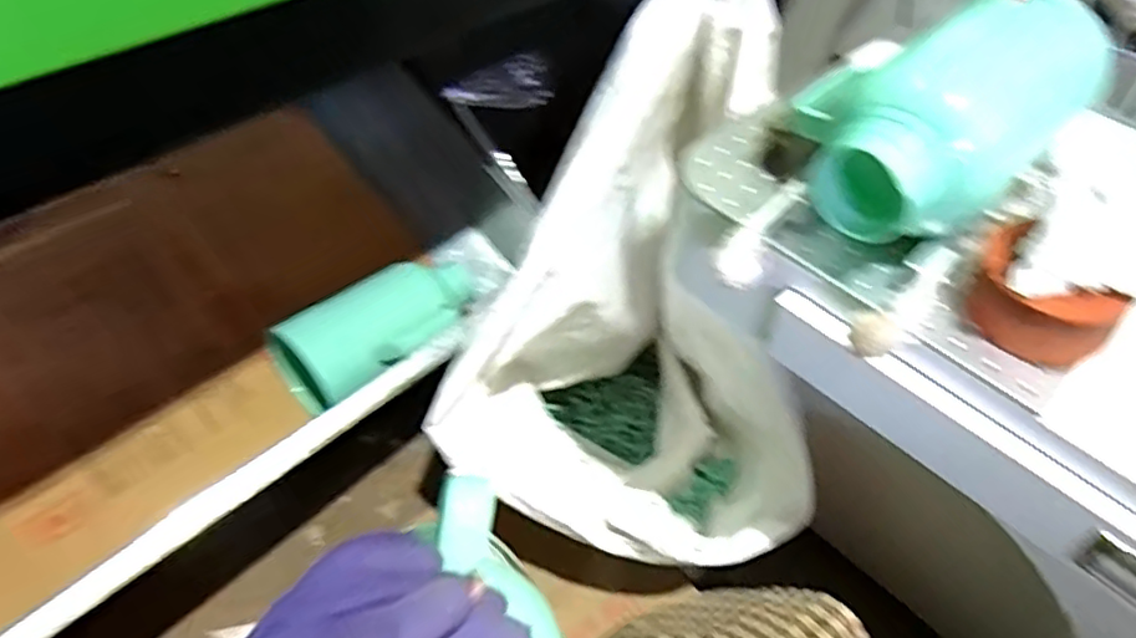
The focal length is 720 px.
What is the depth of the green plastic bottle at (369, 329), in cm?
90.4
